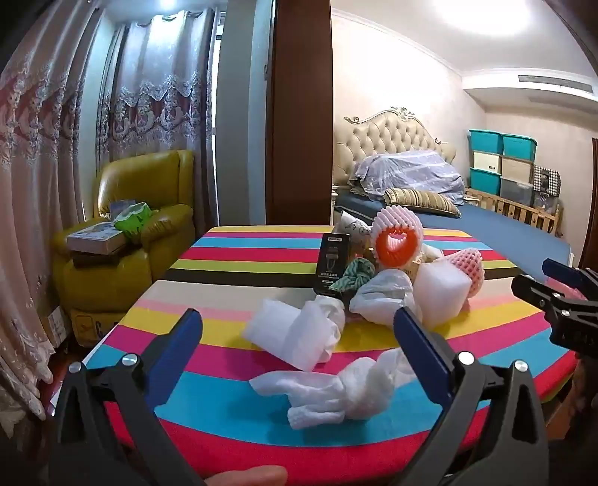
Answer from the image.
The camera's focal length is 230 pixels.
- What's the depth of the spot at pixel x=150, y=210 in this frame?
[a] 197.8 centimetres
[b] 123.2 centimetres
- [b]
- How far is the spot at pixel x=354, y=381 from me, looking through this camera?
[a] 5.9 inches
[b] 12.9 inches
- [a]
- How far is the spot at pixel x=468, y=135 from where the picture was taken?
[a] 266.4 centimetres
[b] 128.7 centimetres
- [a]
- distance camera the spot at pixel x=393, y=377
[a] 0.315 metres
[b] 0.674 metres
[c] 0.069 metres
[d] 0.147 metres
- [d]
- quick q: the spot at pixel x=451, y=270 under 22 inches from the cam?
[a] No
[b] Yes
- [b]
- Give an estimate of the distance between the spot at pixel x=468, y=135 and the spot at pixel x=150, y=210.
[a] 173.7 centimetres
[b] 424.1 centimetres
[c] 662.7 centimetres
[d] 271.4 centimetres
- [b]
